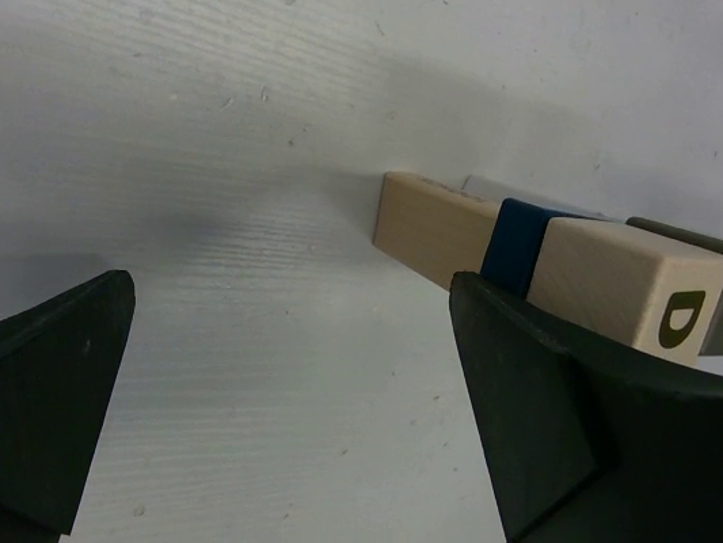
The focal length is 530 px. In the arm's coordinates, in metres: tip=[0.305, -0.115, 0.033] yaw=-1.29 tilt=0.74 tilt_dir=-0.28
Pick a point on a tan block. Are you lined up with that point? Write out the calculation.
Tan block: at (642, 288)
Going straight down, the gripper lands at: (233, 261)
Error right in the image ≈ 0.061 m
Error up in the image ≈ 0.017 m (measured in the arm's xy plane; from this camera angle, the point appears below the landing spot)
Image right, in the arm's axes = (cos(yaw), sin(yaw)) = (cos(-1.29), sin(-1.29)) = (0.277, -0.961)
Image up, in the arm's axes = (-sin(yaw), cos(yaw)) = (0.961, 0.277)
Move = error right × image right + error up × image up = 0.061 × (0.277, -0.961) + 0.017 × (0.961, 0.277) = (0.033, -0.054) m
Target = tip + move = (0.305, -0.115) + (0.033, -0.054) = (0.338, -0.169) m
Length of the move = √(0.033² + (-0.054)²) = 0.063 m
Lined up (within 0.02 m)? 0.063 ≥ 0.02, so no
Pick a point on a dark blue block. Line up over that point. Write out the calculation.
Dark blue block: at (521, 223)
Going straight down, the gripper lands at: (233, 261)
Error right in the image ≈ 0.058 m
Error up in the image ≈ 0.025 m
Image right, in the arm's axes = (cos(yaw), sin(yaw)) = (cos(-1.29), sin(-1.29)) = (0.277, -0.961)
Image up, in the arm's axes = (-sin(yaw), cos(yaw)) = (0.961, 0.277)
Move = error right × image right + error up × image up = 0.058 × (0.277, -0.961) + 0.025 × (0.961, 0.277) = (0.040, -0.049) m
Target = tip + move = (0.305, -0.115) + (0.040, -0.049) = (0.345, -0.164) m
Length of the move = √(0.040² + (-0.049)²) = 0.063 m
Lined up before moving (within 0.02 m)? 0.063 ≥ 0.02, so no
